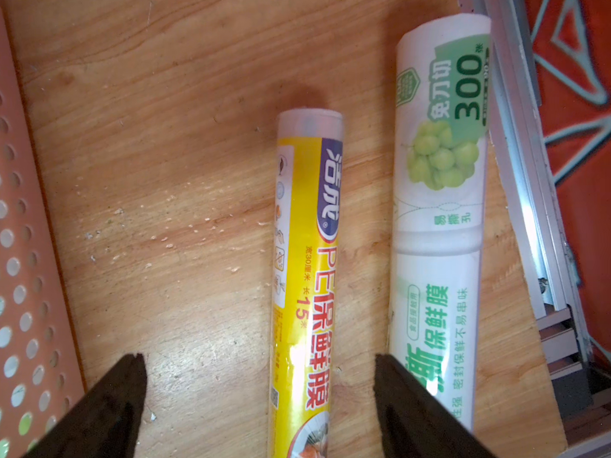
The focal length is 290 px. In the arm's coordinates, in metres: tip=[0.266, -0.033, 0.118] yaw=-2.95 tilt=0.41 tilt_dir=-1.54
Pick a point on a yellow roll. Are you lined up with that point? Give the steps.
Yellow roll: at (301, 270)
Going straight down, the gripper lands at: (256, 277)
Gap right in the picture ≈ 0.024 m
Gap up in the picture ≈ 0.015 m
Picture right, in the arm's axes = (cos(yaw), sin(yaw)) = (cos(-2.95), sin(-2.95)) = (-0.982, -0.190)
Picture up, in the arm's axes = (-sin(yaw), cos(yaw)) = (0.190, -0.982)
Move = gap right × picture right + gap up × picture up = 0.024 × (-0.982, -0.190) + 0.015 × (0.190, -0.982) = (-0.021, -0.019) m
Target = tip + move = (0.266, -0.033) + (-0.021, -0.019) = (0.245, -0.052) m
Distance to move = √((-0.021)² + (-0.019)²) = 0.028 m
Lined up (within 0.02 m)? 0.028 ≥ 0.02, so no
